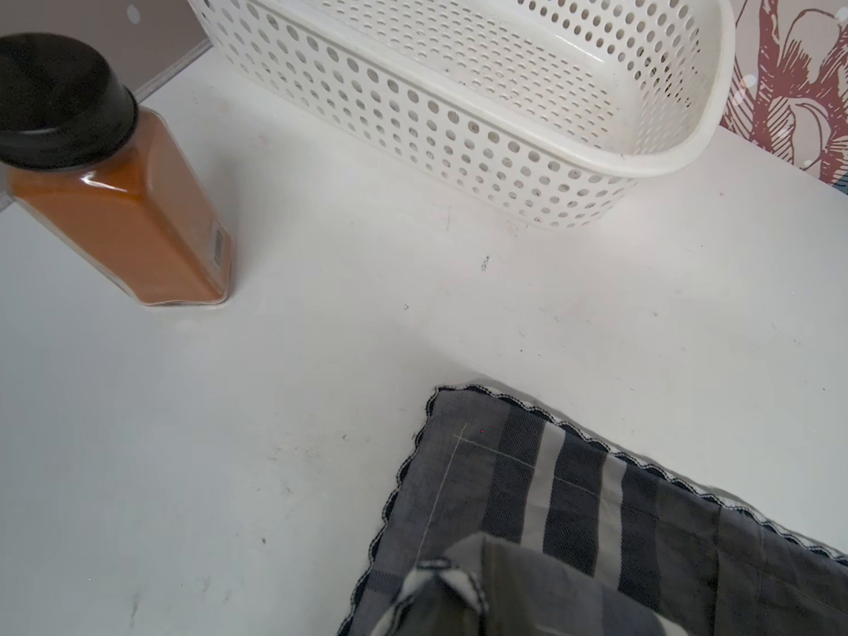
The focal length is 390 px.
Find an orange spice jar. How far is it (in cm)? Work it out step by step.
Location: (103, 179)
Edge pixels: (45, 223), (158, 115)
Size in pixels = √((158 - 45)² + (223 - 115)²) = 156 px
Real size ≈ 5.4 cm
Depth = focal length · real size / size in pixels = 390 · 5.4 / 156 = 13.5 cm
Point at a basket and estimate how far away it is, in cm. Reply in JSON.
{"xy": [540, 102], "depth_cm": 32.0}
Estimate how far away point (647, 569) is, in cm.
20.4
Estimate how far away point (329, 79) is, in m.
0.224
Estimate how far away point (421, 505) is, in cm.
19.2
